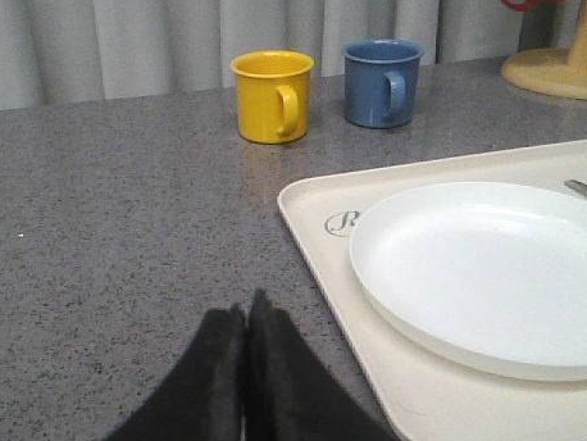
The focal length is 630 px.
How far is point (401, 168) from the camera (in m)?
0.50
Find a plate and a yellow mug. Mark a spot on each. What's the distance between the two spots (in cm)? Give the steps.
Plate: at (518, 281), depth: about 38.4 cm
Yellow mug: at (272, 76), depth: about 54.9 cm
Offset in the image plane: about 21.5 cm
Depth offset = 54.9 - 38.4 = 16.5 cm
Straight-line distance = sqrt(offset in the image plane^2 + depth offset^2) = sqrt(21.5^2 + 16.5^2) = 27.1 cm
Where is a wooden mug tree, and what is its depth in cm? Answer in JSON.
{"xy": [579, 72], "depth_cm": 70.0}
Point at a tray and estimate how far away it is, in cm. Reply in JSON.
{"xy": [469, 419], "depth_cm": 29.6}
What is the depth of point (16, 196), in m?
0.51
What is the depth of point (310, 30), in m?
0.74
